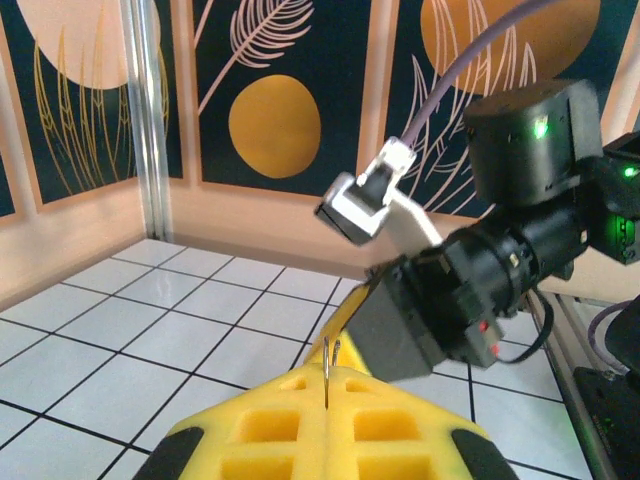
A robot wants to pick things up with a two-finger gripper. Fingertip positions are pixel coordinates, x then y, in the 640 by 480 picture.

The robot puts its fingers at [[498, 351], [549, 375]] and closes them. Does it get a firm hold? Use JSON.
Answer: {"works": false, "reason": "off_balance"}

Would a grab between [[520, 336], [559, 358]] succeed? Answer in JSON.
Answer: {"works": true}

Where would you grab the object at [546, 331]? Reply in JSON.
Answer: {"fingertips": [[527, 339], [554, 352]]}

